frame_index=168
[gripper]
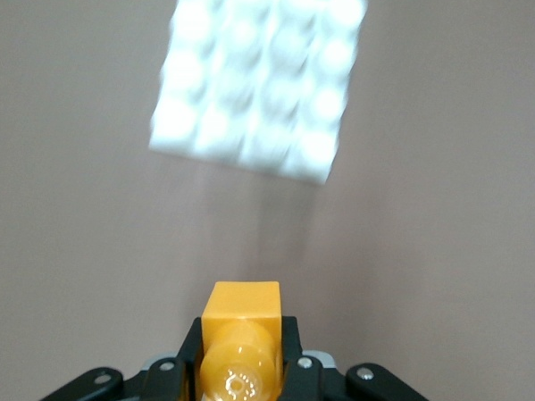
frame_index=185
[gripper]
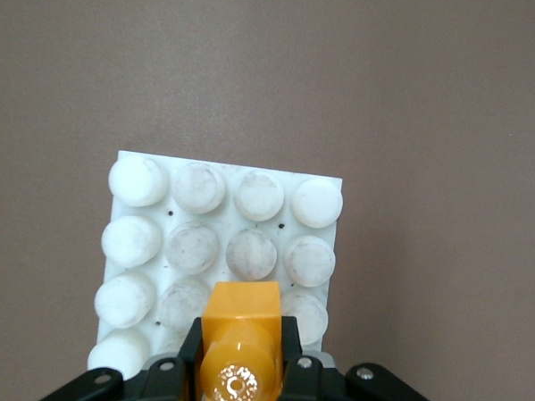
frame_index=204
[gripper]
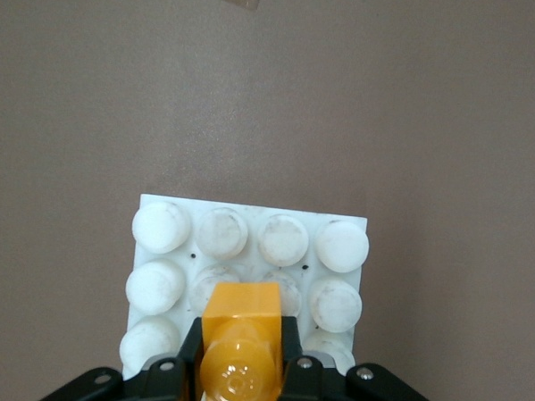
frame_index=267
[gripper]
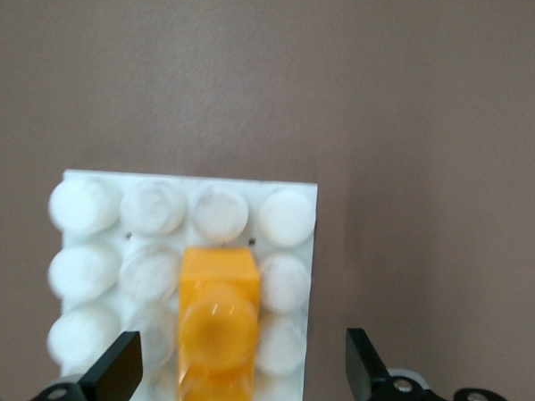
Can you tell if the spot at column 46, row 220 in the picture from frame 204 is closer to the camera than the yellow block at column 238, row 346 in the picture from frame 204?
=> no
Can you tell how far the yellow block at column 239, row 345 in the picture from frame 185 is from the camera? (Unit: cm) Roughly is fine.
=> 12 centimetres
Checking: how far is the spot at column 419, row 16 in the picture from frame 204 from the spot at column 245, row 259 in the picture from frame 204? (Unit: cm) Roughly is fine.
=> 17 centimetres
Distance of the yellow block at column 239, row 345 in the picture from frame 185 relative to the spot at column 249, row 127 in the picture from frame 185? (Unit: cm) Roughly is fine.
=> 12 centimetres
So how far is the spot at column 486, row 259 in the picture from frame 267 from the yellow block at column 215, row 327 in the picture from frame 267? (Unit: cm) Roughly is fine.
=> 15 centimetres
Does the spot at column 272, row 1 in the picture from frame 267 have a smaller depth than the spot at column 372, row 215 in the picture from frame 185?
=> yes
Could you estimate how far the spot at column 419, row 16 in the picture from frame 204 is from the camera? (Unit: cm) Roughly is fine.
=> 20 centimetres
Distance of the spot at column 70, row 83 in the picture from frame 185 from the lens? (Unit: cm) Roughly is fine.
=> 20 centimetres
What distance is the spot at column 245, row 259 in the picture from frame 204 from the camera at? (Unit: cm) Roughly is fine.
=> 19 centimetres
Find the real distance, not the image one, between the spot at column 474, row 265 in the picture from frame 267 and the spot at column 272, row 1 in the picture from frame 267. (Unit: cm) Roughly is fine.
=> 18 centimetres
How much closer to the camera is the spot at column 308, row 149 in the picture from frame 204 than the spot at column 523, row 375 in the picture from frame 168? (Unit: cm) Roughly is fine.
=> 8 centimetres
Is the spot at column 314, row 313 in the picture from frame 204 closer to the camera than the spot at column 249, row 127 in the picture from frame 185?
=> yes
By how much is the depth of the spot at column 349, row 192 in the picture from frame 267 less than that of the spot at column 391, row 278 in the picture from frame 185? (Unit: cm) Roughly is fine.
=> 3 centimetres
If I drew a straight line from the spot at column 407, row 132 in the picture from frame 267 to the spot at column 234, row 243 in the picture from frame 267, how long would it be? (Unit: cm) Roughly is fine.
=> 11 centimetres
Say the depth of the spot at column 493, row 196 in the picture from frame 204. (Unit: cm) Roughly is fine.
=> 21 centimetres
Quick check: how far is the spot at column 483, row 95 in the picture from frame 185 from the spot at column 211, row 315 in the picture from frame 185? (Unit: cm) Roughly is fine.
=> 21 centimetres
